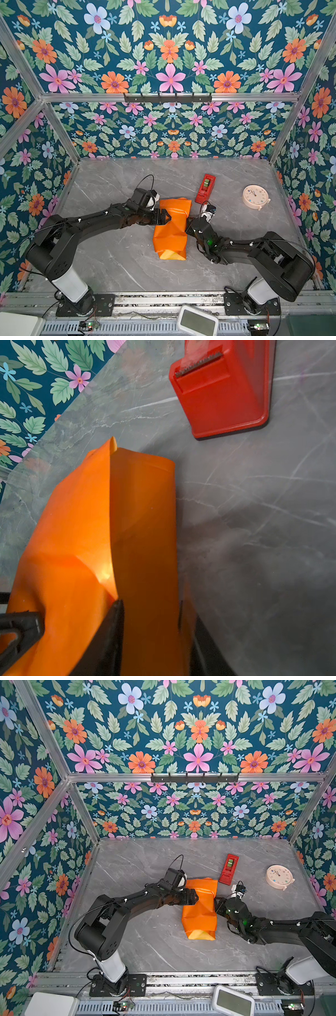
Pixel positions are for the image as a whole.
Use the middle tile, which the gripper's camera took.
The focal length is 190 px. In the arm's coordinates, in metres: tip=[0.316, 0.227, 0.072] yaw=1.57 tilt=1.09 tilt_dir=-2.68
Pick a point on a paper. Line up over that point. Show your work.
Paper: at (100, 529)
Spot straight below the gripper: (202, 605)
Error right in the picture: about -0.021 m
Error up in the picture: about 0.039 m
Picture right, in the arm's axes = (cos(yaw), sin(yaw)) = (cos(1.57), sin(1.57)) = (0.001, 1.000)
Picture up, in the arm's axes = (-sin(yaw), cos(yaw)) = (-1.000, 0.001)
Move = error right * picture right + error up * picture up = -0.021 * (0.001, 1.000) + 0.039 * (-1.000, 0.001) = (-0.039, -0.021) m
Target = tip + move = (0.316, 0.227) + (-0.039, -0.021) = (0.277, 0.206) m
Distance to move = sqrt((-0.039)^2 + (-0.021)^2) = 0.044 m
Lined up before the move (within 0.02 m)? 0.044 >= 0.02, so no
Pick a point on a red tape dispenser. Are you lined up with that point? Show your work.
Red tape dispenser: at (223, 389)
Spot straight below the gripper: (202, 605)
Error right in the picture: about 0.055 m
Error up in the picture: about 0.120 m
Picture right, in the arm's axes = (cos(yaw), sin(yaw)) = (cos(1.57), sin(1.57)) = (0.001, 1.000)
Picture up, in the arm's axes = (-sin(yaw), cos(yaw)) = (-1.000, 0.001)
Move = error right * picture right + error up * picture up = 0.055 * (0.001, 1.000) + 0.120 * (-1.000, 0.001) = (-0.120, 0.055) m
Target = tip + move = (0.316, 0.227) + (-0.120, 0.055) = (0.196, 0.282) m
Distance to move = sqrt((-0.120)^2 + 0.055^2) = 0.132 m
Lined up (within 0.02 m)? 0.132 >= 0.02, so no
